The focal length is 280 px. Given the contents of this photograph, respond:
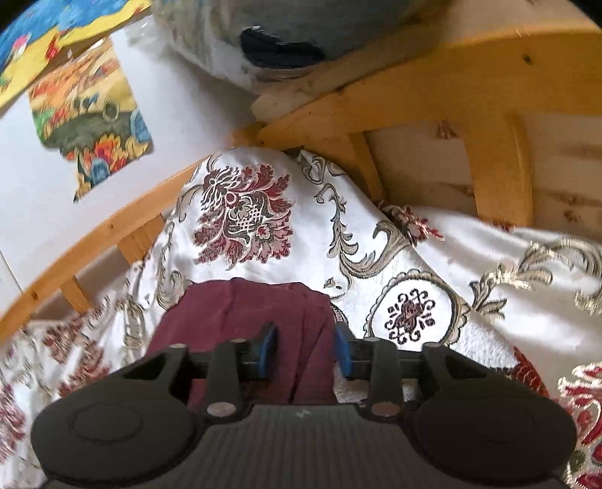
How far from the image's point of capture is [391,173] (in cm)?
30.8

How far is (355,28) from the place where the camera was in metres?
0.139

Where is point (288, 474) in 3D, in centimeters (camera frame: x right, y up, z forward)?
(-0.3, -3.8, 3.9)

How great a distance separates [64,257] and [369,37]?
0.675m

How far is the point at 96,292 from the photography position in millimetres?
520

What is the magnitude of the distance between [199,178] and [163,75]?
34.9cm

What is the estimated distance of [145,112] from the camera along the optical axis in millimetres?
506

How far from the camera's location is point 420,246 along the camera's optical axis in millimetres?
211

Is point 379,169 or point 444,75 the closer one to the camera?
point 444,75

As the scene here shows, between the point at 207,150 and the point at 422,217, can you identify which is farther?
the point at 207,150

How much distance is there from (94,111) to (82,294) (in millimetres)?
432

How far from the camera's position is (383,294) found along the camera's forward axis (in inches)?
7.69

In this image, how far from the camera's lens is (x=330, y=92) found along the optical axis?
10.93 inches

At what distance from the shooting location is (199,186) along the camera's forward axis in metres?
0.422

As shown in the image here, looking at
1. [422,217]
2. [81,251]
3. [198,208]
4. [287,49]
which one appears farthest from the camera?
[81,251]

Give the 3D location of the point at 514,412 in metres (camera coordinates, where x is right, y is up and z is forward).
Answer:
(0.051, -0.036, 0.046)

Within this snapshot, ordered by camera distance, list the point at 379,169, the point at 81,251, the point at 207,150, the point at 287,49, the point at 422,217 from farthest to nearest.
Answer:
the point at 207,150, the point at 81,251, the point at 379,169, the point at 422,217, the point at 287,49

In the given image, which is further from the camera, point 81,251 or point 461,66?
point 81,251

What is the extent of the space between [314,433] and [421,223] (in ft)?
0.733

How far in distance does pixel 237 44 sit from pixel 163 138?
411 mm

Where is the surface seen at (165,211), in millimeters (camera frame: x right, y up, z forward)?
(-297, 109, 538)

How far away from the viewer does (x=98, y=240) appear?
0.482 meters

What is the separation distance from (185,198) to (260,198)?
161mm
